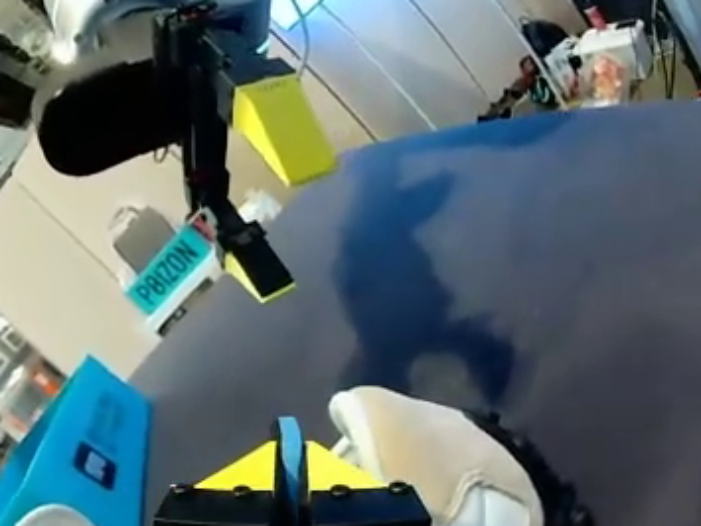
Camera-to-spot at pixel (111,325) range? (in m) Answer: 2.182
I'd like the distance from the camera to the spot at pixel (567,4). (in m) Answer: 2.033
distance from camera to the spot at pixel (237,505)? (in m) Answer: 0.075
